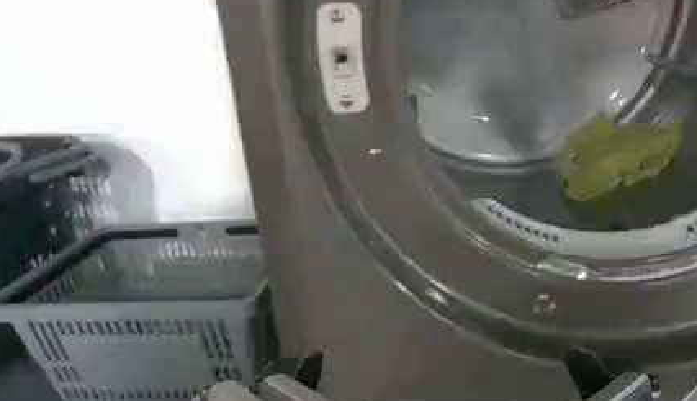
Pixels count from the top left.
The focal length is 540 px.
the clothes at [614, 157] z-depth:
5.4 cm
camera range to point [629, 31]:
5.9 cm
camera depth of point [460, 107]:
6.6 cm
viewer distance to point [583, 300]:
3.0 cm
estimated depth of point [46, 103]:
7.2 cm
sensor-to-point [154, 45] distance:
6.7 cm
